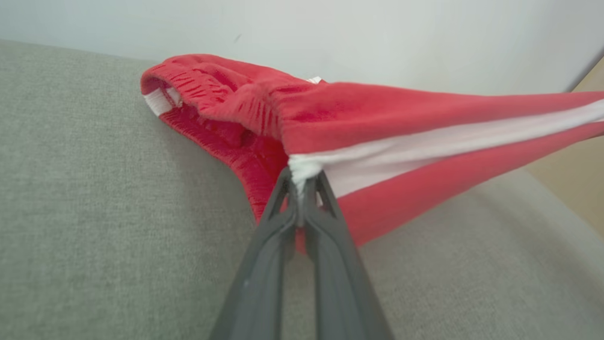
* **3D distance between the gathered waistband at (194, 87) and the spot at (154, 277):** 11.5 cm
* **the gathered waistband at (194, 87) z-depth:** 18.6 cm
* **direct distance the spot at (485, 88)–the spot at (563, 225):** 50.7 cm
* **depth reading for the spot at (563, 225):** 45.1 cm
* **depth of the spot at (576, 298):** 29.6 cm
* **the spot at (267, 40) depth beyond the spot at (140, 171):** 33.7 cm
